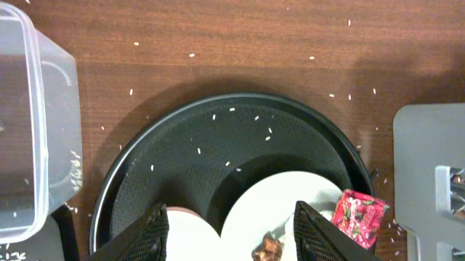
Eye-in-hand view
### Distance from the end of the fingers to the plate at (262, 210), please. No need to be exact.
9 in

### With respect to the gripper, is the round black tray at (212, 156) located on the left or on the right?
left

### Forward distance along the gripper's pointing direction, fingertips to the round black tray at (212, 156)? No need to be exact.
7 in

